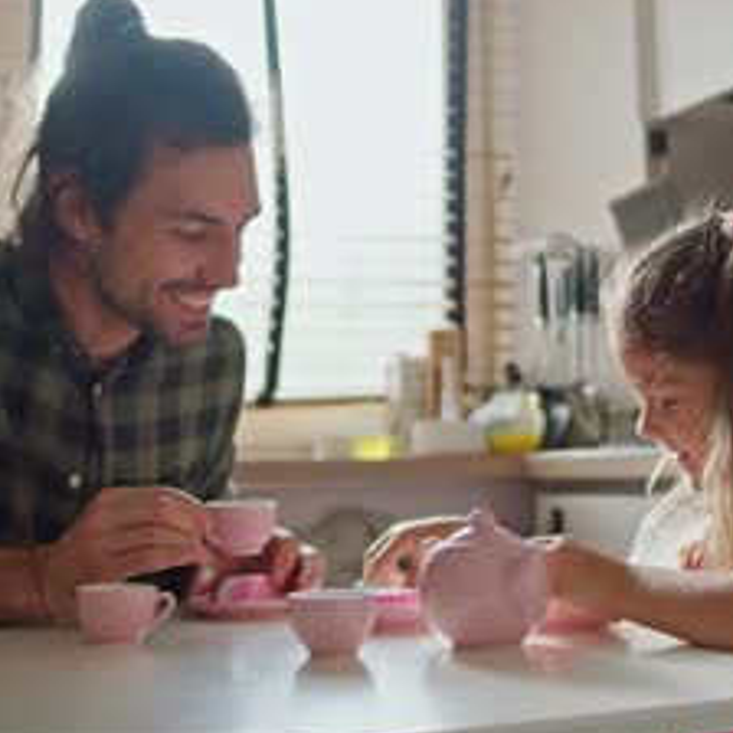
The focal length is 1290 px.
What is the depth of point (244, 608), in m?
1.15
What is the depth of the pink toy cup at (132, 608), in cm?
96.7
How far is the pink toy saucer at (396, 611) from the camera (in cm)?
103.4
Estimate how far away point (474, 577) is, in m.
0.90
